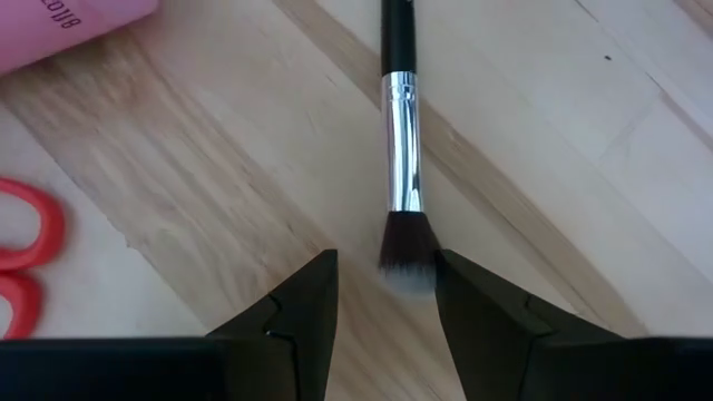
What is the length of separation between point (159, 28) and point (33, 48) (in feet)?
0.119

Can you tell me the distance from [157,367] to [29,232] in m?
0.114

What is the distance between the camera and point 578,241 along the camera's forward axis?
0.416ft

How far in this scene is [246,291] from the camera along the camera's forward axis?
11.5cm

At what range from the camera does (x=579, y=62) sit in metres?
0.137

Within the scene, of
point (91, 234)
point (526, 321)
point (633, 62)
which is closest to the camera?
point (526, 321)

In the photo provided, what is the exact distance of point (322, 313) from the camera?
7.7cm

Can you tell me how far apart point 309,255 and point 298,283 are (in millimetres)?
39

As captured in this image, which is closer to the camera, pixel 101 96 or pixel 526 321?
pixel 526 321

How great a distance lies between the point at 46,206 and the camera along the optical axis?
0.364 ft

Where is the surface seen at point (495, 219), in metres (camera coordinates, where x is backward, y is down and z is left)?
(-0.125, 0.005, -0.047)

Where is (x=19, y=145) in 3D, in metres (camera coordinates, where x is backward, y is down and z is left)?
(-0.115, -0.019, 0.109)

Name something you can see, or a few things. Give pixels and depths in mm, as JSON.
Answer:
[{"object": "dark-handled brush", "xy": [402, 123], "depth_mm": 120}, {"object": "bristle tuft", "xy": [403, 258], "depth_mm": 114}]

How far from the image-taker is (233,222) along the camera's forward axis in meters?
0.118

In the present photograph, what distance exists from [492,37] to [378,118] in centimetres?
5.5

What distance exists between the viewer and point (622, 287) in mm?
126

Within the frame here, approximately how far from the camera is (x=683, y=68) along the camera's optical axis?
0.462 feet

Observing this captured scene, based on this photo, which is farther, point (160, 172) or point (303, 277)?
point (160, 172)
